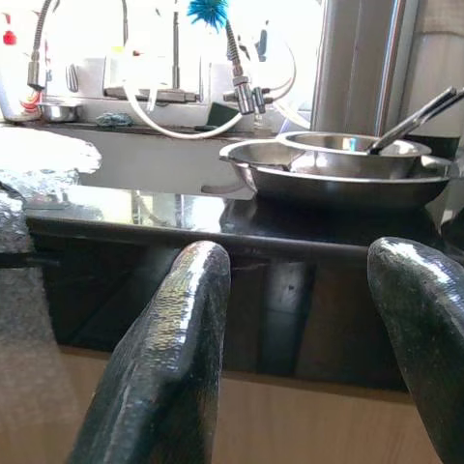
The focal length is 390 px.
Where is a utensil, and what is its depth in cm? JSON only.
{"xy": [55, 111], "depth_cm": 74.8}
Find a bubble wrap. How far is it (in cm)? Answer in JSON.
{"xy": [36, 161], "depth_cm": 26.6}
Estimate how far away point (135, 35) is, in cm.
70.0
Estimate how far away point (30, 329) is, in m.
0.267
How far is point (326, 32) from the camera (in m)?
0.454
